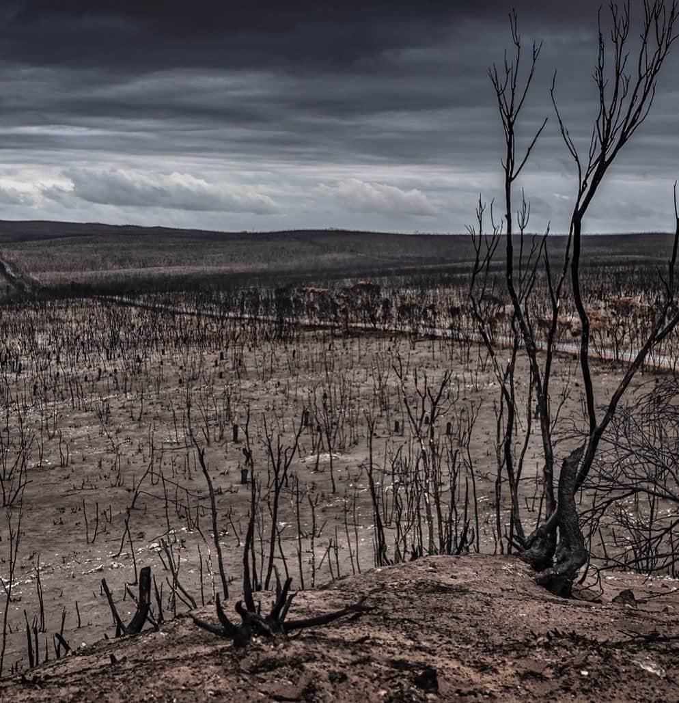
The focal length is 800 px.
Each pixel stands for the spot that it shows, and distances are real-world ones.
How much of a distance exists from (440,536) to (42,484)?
5.22 m

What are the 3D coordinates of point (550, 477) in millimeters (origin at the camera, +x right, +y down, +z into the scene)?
(1275, 765, 4867)

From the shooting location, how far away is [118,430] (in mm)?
10969

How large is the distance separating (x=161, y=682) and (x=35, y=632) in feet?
6.27

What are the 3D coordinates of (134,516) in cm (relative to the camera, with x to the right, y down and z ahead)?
(-198, 160, 777)

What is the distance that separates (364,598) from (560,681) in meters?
0.82

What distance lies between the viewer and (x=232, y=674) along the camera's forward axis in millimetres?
2760

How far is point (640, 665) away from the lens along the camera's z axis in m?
3.08

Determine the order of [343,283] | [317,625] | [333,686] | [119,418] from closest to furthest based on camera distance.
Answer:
[333,686] → [317,625] → [119,418] → [343,283]

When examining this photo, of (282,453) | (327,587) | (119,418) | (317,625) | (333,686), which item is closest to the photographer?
(333,686)

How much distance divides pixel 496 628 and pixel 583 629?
0.37 meters

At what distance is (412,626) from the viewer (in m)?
3.27

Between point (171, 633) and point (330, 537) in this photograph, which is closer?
point (171, 633)

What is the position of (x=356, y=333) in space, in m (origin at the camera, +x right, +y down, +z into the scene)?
(0.40, -0.43, 19.25)

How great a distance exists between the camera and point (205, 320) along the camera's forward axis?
22.5 metres

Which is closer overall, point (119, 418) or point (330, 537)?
point (330, 537)

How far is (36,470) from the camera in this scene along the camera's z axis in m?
9.23

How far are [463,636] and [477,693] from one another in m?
0.42

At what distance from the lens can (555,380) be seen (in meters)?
13.3

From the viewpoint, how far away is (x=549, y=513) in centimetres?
484

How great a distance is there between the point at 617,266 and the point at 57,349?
4225 centimetres

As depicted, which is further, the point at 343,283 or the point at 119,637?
the point at 343,283

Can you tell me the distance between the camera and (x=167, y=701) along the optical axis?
8.61 ft
